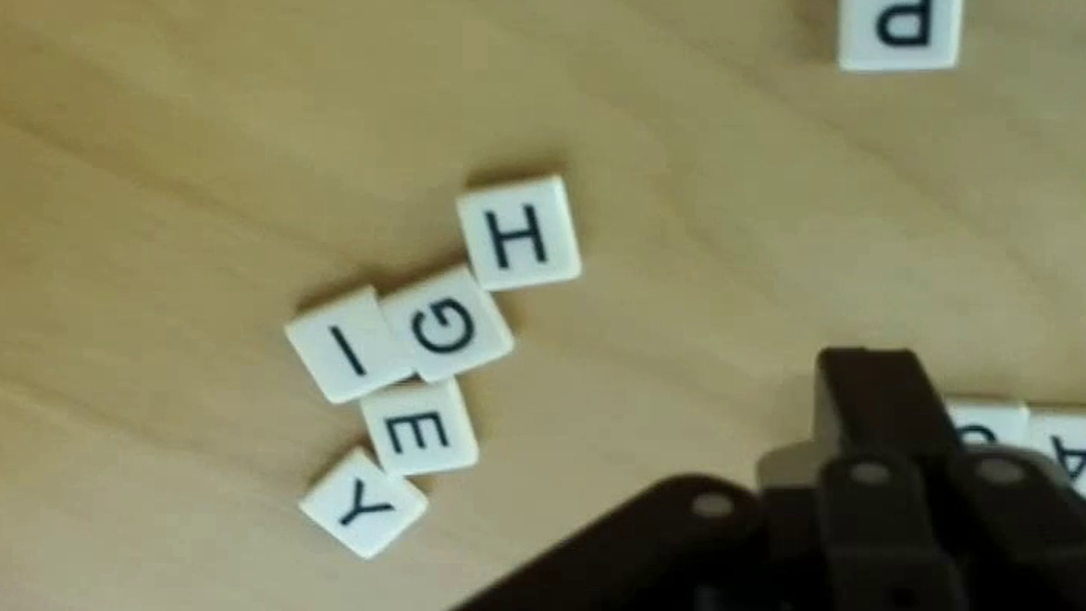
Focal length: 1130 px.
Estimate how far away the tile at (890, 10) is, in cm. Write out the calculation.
Actual size ≈ 1.9 cm
Endpoints: (839, 10), (961, 10)
Apparent size = 961 − 839 = 122 px
Distance from the camera = focal length × actual size / apparent size = 1130 × 1.9 / 122 = 17.6 cm
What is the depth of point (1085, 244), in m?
0.198
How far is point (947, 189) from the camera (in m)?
0.195
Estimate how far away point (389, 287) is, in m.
0.209
